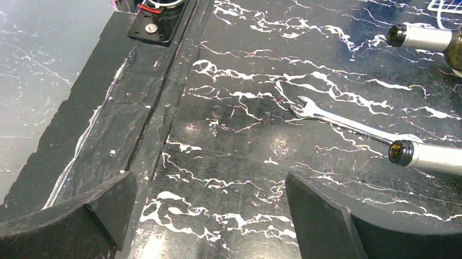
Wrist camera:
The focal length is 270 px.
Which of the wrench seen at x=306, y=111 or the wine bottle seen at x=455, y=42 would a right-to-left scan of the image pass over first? The wine bottle.
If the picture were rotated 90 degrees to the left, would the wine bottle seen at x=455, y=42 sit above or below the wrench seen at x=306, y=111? Above.
